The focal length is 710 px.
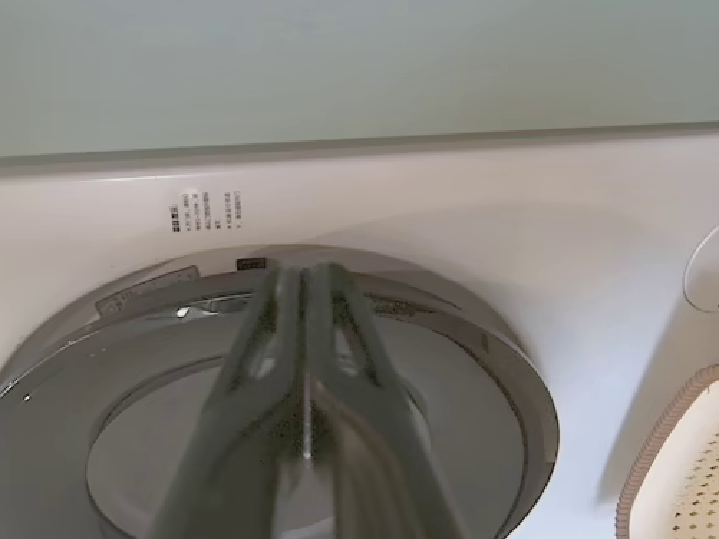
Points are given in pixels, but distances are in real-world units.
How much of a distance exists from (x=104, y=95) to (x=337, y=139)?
14.1 cm

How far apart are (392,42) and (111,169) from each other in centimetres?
18.0

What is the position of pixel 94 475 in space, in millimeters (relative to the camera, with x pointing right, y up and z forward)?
(-219, -168, 580)

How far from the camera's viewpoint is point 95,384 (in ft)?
1.571

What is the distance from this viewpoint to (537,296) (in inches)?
21.00

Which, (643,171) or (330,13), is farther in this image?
(643,171)

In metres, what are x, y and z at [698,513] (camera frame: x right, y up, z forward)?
(0.298, -0.215, 0.661)

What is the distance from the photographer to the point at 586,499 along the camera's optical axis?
0.726 m

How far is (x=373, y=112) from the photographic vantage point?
41.2 centimetres

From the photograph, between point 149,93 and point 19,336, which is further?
point 19,336

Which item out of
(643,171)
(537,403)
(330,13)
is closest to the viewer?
(330,13)

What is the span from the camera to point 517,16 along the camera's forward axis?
390mm

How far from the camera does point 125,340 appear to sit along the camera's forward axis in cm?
44.6

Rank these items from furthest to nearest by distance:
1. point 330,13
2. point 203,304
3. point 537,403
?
1. point 537,403
2. point 203,304
3. point 330,13

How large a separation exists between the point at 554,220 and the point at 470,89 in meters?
0.125

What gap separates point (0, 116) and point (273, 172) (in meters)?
0.158

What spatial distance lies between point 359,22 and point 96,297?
24.3cm

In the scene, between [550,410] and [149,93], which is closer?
[149,93]

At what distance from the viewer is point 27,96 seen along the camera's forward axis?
0.363m

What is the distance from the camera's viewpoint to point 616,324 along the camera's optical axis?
56.8 cm

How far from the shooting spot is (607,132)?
456mm

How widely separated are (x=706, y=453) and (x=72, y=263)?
1.733 ft

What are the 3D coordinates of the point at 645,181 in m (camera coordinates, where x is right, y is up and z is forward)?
(0.192, 0.061, 0.483)
